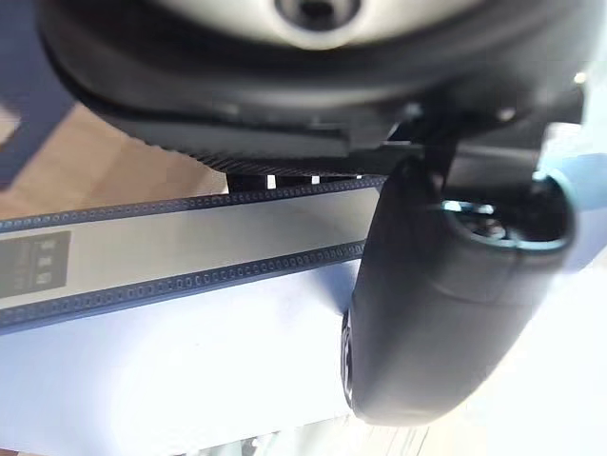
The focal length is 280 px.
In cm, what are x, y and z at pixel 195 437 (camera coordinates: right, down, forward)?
(-5.2, 10.2, 13.5)

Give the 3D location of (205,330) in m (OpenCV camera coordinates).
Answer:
(-0.029, 0.031, 0.085)

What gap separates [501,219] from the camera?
0.05 metres

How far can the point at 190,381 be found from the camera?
0.10 m

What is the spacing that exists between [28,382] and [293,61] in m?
0.11

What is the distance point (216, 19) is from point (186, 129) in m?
0.02

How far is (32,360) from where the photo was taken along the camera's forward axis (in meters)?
0.08

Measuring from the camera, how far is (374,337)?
0.217ft

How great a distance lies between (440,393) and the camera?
6.7 cm

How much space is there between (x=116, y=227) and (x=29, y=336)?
0.03 metres

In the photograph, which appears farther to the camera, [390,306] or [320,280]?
[320,280]

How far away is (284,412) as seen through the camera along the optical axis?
0.14m

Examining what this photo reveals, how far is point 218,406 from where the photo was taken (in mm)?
119

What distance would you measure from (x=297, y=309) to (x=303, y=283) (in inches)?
0.49

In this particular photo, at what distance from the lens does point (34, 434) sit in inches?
3.97

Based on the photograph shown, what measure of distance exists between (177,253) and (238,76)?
0.06 m

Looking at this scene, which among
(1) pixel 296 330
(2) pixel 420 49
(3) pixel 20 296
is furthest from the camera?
(1) pixel 296 330

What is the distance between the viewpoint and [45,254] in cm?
8.0

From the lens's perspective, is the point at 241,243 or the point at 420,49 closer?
the point at 420,49

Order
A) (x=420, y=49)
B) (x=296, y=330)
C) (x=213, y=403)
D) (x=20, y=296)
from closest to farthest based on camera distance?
(x=420, y=49) → (x=20, y=296) → (x=296, y=330) → (x=213, y=403)

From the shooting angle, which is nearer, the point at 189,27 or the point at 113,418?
the point at 189,27

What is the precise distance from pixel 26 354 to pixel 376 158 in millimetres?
102

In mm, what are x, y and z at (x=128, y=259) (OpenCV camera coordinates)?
(-48, 9, 80)
